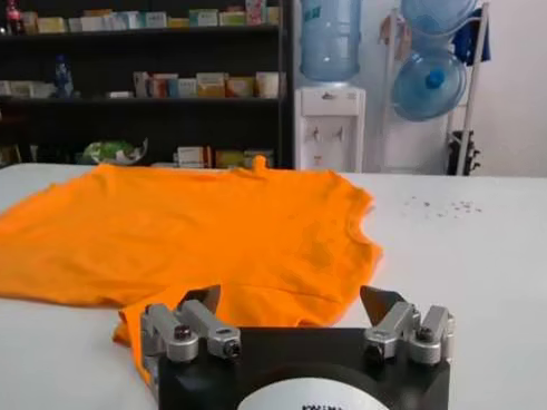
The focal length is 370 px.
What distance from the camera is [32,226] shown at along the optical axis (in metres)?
0.513

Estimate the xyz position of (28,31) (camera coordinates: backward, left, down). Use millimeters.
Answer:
(-1855, 1237, -873)

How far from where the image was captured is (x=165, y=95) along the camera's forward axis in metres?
1.950

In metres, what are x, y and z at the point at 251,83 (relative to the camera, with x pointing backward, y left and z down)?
(-1.831, 0.110, -0.603)

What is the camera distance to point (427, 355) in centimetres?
14.6

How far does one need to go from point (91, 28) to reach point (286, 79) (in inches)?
38.37

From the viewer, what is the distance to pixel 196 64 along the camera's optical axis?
6.311 feet

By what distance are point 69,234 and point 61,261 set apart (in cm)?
8.0

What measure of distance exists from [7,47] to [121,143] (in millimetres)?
854

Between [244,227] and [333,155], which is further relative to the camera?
[333,155]

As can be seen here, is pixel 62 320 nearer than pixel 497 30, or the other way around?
pixel 62 320

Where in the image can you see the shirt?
(169, 235)

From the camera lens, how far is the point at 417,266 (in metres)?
0.396

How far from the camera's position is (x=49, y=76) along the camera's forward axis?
6.900 feet

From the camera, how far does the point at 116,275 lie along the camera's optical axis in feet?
1.267

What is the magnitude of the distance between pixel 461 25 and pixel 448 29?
5.0 cm

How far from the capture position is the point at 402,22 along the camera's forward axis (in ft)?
4.798

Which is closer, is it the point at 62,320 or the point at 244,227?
the point at 62,320
